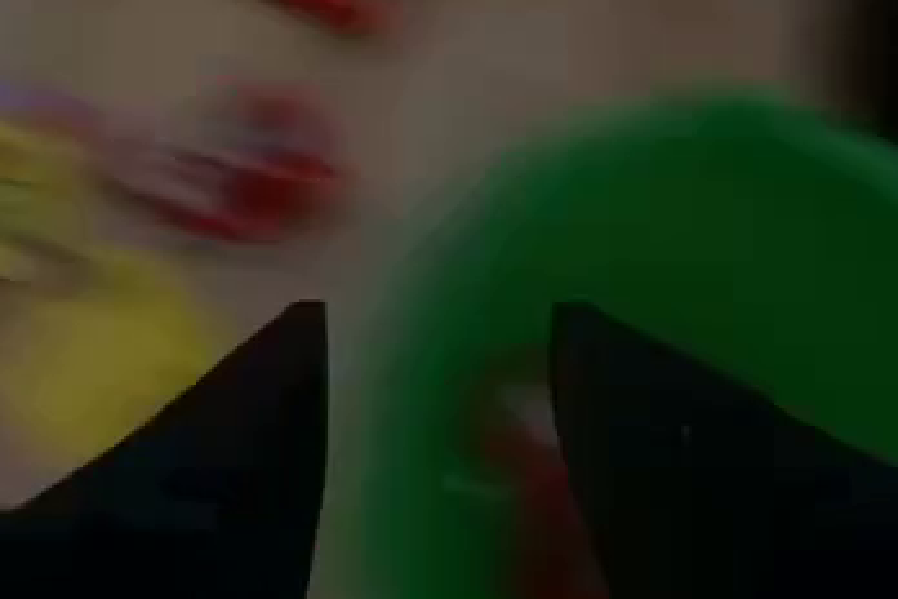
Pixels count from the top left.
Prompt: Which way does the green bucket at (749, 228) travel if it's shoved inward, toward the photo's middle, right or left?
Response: Left

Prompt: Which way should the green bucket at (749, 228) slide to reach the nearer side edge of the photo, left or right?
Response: Right

